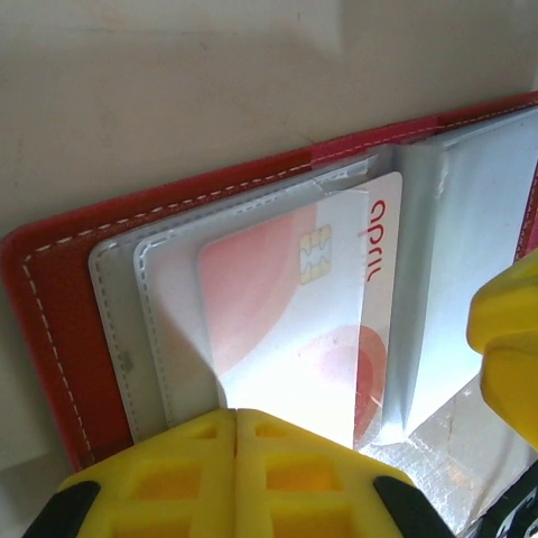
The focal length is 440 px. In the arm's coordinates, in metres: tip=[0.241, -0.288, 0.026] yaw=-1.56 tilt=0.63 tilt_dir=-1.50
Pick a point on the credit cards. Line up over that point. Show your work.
Credit cards: pixel (285, 304)
Where the gripper would land: (212, 408)
Offset right in the image ~ 0.013 m
Offset up in the image ~ 0.027 m
Image right, in the arm's axes = (cos(yaw), sin(yaw)) = (cos(-1.56), sin(-1.56)) = (0.011, -1.000)
Image up, in the arm's axes = (-sin(yaw), cos(yaw)) = (1.000, 0.011)
Move = offset right * image right + offset up * image up = 0.013 * (0.011, -1.000) + 0.027 * (1.000, 0.011) = (0.027, -0.013) m
Target = tip + move = (0.241, -0.288) + (0.027, -0.013) = (0.268, -0.301) m
Length of the move = sqrt(0.027**2 + (-0.013)**2) = 0.030 m
Lined up already (within 0.02 m)? 0.030 >= 0.02, so no
